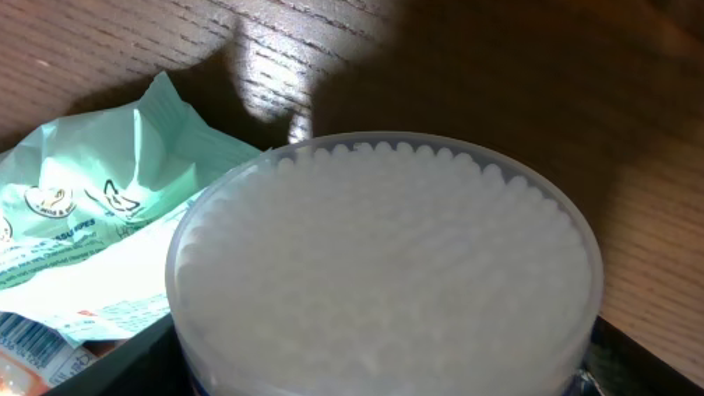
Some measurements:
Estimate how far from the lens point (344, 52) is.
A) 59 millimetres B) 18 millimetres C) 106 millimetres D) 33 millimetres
C)
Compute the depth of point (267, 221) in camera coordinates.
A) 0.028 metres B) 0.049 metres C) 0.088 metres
C)
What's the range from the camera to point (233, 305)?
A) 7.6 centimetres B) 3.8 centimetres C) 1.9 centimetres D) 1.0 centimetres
A)
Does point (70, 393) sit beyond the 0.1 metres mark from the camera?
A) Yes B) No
B)
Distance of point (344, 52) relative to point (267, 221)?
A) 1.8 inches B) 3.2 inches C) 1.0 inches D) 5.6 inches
A)
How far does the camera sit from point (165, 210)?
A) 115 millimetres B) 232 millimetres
A)
